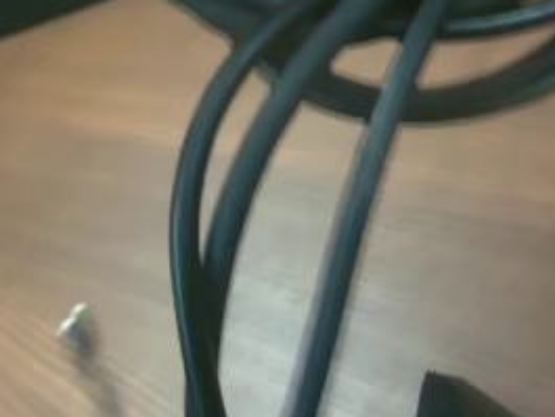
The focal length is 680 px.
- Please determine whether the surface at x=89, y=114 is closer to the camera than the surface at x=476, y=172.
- no
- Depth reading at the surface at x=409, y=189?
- 0.299 m
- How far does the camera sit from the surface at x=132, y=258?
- 0.347 m
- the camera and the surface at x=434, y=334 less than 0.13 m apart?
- no
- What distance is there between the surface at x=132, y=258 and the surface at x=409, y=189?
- 0.143 m
